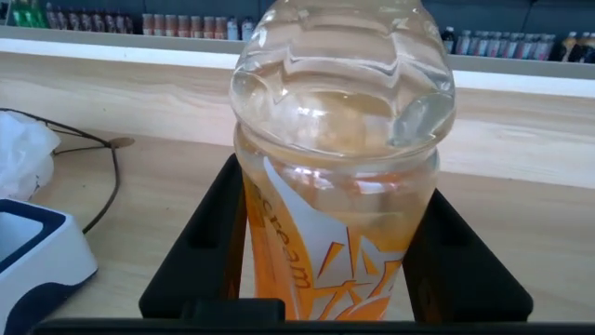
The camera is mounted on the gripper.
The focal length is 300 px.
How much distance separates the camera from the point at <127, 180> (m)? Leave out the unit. 0.456
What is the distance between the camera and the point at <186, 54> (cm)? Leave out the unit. 41.1
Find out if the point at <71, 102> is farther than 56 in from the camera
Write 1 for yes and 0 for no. 0
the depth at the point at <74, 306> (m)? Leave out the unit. 0.268
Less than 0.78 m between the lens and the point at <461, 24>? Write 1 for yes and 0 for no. 0
